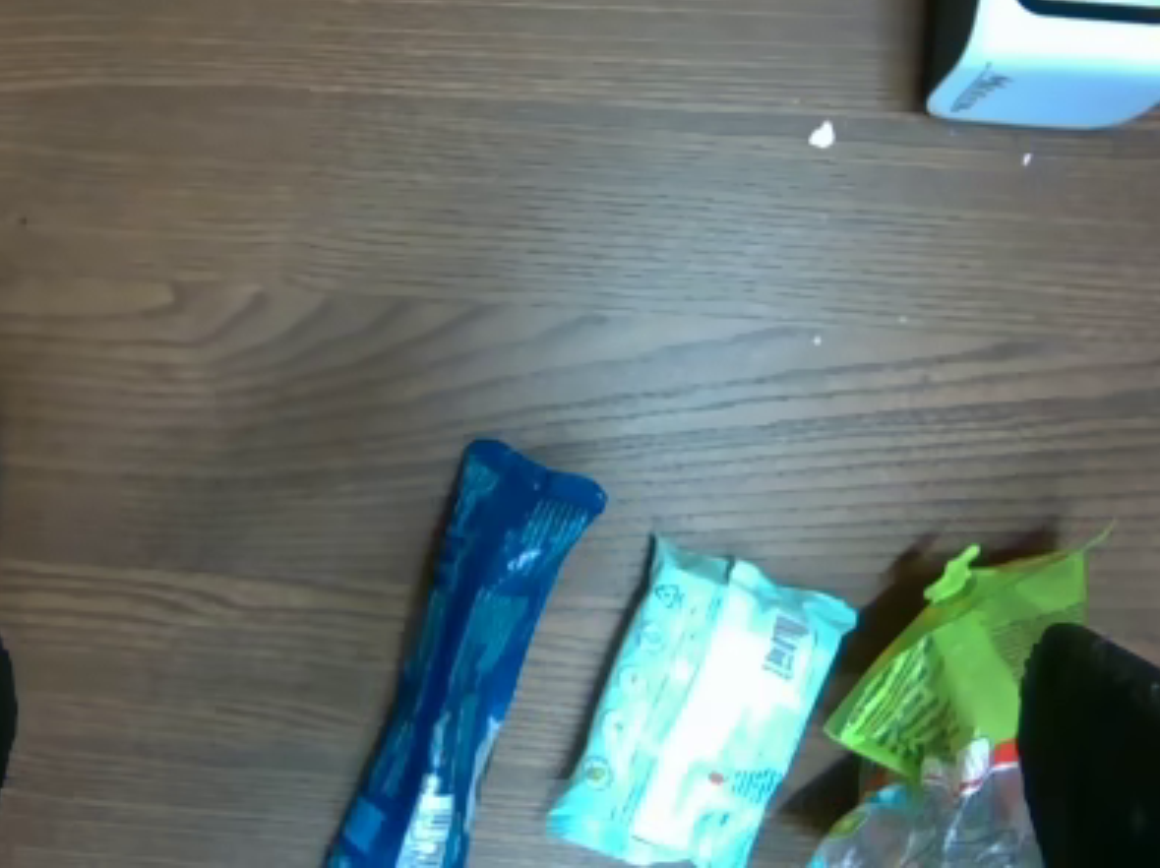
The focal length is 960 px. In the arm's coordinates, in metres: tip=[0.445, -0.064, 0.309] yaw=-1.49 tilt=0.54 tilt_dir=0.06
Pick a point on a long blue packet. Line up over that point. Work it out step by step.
Long blue packet: pixel (529, 509)
Spot straight below the gripper: (490, 486)
Error right in the picture ~ 0.015 m
Error up in the picture ~ -0.008 m
Picture right, in the arm's axes = (cos(yaw), sin(yaw)) = (cos(-1.49), sin(-1.49)) = (0.081, -0.997)
Picture up, in the arm's axes = (-sin(yaw), cos(yaw)) = (0.997, 0.081)
Move = error right * picture right + error up * picture up = 0.015 * (0.081, -0.997) + (-0.008) * (0.997, 0.081) = (-0.007, -0.016) m
Goal = tip + move = (0.445, -0.064) + (-0.007, -0.016) = (0.438, -0.080) m
Distance to move = sqrt((-0.007)**2 + (-0.016)**2) = 0.017 m
Lined up before the move (within 0.02 m)? 0.017 < 0.02, so yes
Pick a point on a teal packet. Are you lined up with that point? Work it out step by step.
Teal packet: pixel (730, 642)
Spot straight below the gripper: (490, 486)
Error right in the picture ~ 0.093 m
Error up in the picture ~ -0.060 m
Picture right, in the arm's axes = (cos(yaw), sin(yaw)) = (cos(-1.49), sin(-1.49)) = (0.081, -0.997)
Picture up, in the arm's axes = (-sin(yaw), cos(yaw)) = (0.997, 0.081)
Move = error right * picture right + error up * picture up = 0.093 * (0.081, -0.997) + (-0.060) * (0.997, 0.081) = (-0.052, -0.098) m
Goal = tip + move = (0.445, -0.064) + (-0.052, -0.098) = (0.393, -0.162) m
Distance to move = sqrt((-0.052)**2 + (-0.098)**2) = 0.111 m
Lined up (within 0.02 m)? 0.111 >= 0.02, so no
